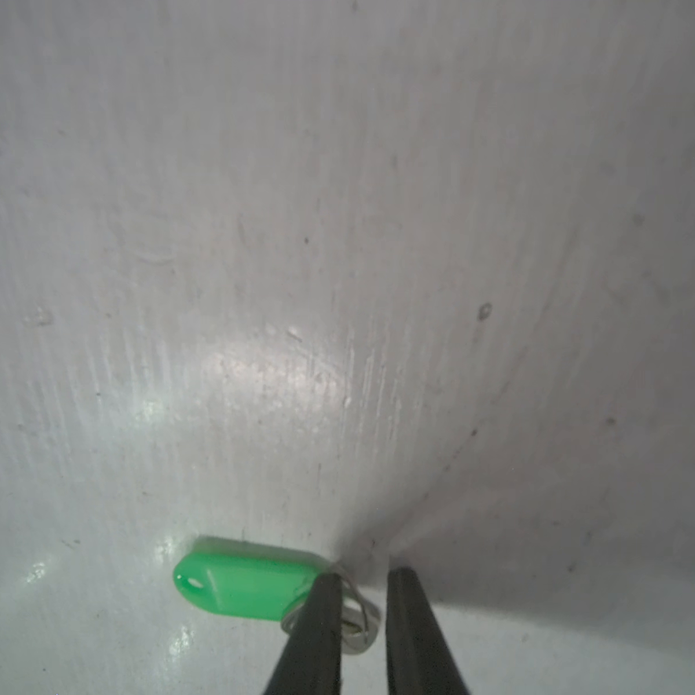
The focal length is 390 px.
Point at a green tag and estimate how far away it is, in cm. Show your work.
Pixel: (244, 580)
Opposite edges: (243, 616), (254, 544)
Span in pixels = √((254 − 243)² + (616 − 544)²) = 73 px
Actual span ≈ 2.0 cm
Distance from the camera = focal length × actual span / span in pixels = 390 × 2.0 / 73 = 10.7 cm
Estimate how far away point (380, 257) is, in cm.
6.4
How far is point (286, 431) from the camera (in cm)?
8.3
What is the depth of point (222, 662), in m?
0.126
